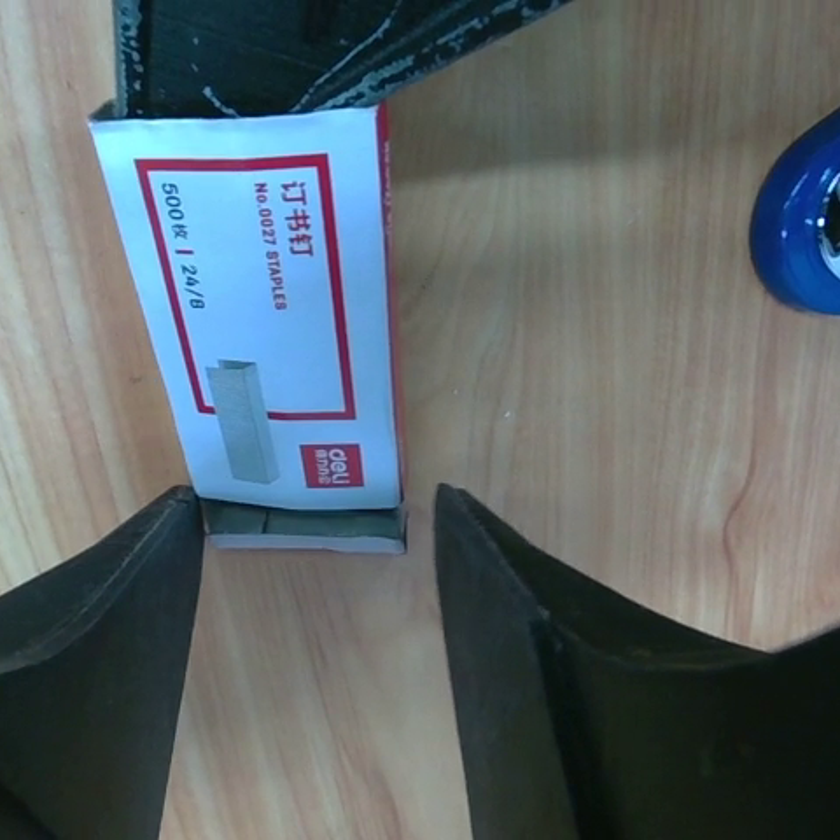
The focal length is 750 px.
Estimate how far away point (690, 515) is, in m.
0.166
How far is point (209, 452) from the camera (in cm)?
13.3
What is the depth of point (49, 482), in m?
0.148
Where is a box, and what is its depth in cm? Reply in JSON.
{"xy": [245, 196], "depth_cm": 9.8}
